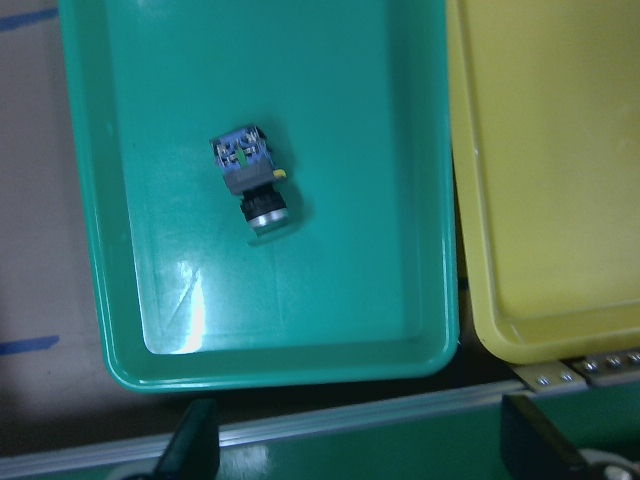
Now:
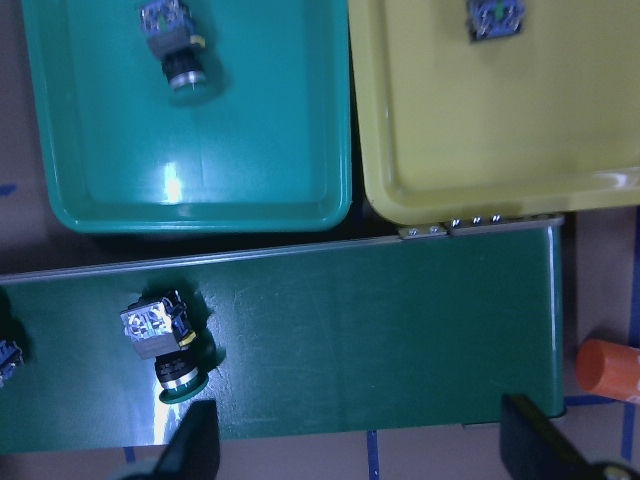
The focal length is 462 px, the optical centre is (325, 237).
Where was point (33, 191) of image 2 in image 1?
[79, 344]
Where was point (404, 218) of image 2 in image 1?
[518, 357]
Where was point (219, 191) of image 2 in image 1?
[299, 332]
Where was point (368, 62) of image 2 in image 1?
[472, 191]
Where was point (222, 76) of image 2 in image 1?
[301, 208]
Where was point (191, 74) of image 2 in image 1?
[275, 213]
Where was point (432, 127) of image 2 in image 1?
[536, 250]
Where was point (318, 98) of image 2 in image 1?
[411, 227]
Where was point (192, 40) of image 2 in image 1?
[275, 175]
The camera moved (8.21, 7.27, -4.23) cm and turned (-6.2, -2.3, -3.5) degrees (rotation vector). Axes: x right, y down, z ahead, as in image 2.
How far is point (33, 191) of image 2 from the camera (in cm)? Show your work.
Match in image 1: (79, 344)
Lens distortion: small
Corrected for the turn = (79, 344) rotated by (6.2, 2.3, 3.5) degrees = (102, 277)
Disparity in y = 277 - 191 = 86 px
Pixels from centre = 277 - 237 = 40 px
Depth = (focal length · move down - pixels from centre · move ahead) / disparity = (462 · 7.27 - 40 · (-4.23)) / 86 = (3358.74 - (-169.2)) / 86 = 3527.94 / 86 = 41.0 cm
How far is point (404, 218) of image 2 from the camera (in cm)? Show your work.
Match in image 1: (518, 357)
Lens distortion: small
Corrected for the turn = (518, 357) rotated by (6.2, 2.3, 3.5) degrees = (529, 318)
Disparity in x = 529 - 404 = 125 px
Pixels from centre = 529 - 325 = 204 px
Depth = (focal length · move right - pixels from centre · move ahead) / disparity = (462 · 8.21 - 204 · (-4.23)) / 125 = (3793.02 - (-862.92)) / 125 = 4655.94 / 125 = 37.2 cm
